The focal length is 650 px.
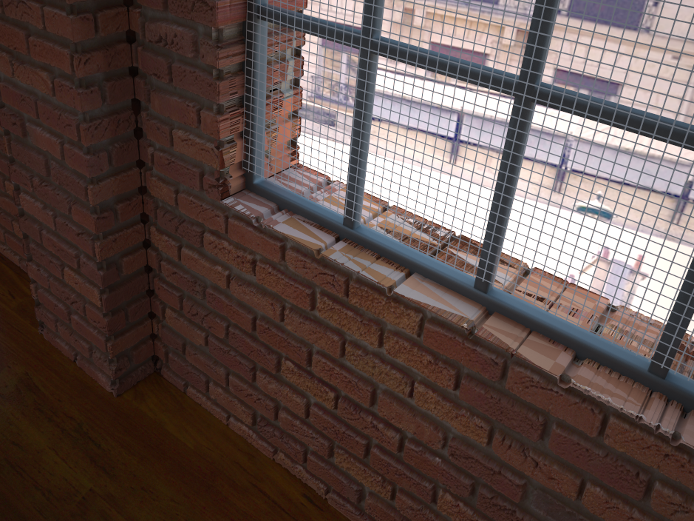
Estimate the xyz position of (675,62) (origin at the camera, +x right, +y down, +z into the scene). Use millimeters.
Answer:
(2051, -1226, 3928)

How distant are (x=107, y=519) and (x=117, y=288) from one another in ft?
1.74

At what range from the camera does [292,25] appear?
1.20 m

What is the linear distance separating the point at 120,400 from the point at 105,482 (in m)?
0.26

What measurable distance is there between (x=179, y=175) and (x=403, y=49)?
0.65m

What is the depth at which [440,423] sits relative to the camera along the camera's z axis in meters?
1.31

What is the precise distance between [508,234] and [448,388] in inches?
158

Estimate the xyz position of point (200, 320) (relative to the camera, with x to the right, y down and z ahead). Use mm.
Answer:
(-373, 151, 1693)

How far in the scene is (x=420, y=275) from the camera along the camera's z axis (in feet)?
4.16

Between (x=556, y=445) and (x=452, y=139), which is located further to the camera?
(x=452, y=139)

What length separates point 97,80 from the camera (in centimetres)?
139

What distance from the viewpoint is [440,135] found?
4.92 metres

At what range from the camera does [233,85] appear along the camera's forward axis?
131 centimetres

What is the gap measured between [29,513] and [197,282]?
0.64 m

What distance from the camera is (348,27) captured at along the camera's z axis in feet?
3.78

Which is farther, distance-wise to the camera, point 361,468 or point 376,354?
point 361,468

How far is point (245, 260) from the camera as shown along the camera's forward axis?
1471 millimetres

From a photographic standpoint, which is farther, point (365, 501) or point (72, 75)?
point (365, 501)

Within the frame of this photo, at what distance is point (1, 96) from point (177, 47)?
0.59m

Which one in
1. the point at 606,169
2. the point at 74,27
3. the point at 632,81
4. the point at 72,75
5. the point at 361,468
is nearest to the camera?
the point at 74,27

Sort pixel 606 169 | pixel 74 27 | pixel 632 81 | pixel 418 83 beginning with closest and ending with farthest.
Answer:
pixel 74 27 → pixel 632 81 → pixel 606 169 → pixel 418 83

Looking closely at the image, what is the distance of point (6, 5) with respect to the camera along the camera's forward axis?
1394mm

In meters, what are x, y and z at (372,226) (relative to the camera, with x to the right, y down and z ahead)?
(0.05, -0.07, 1.40)
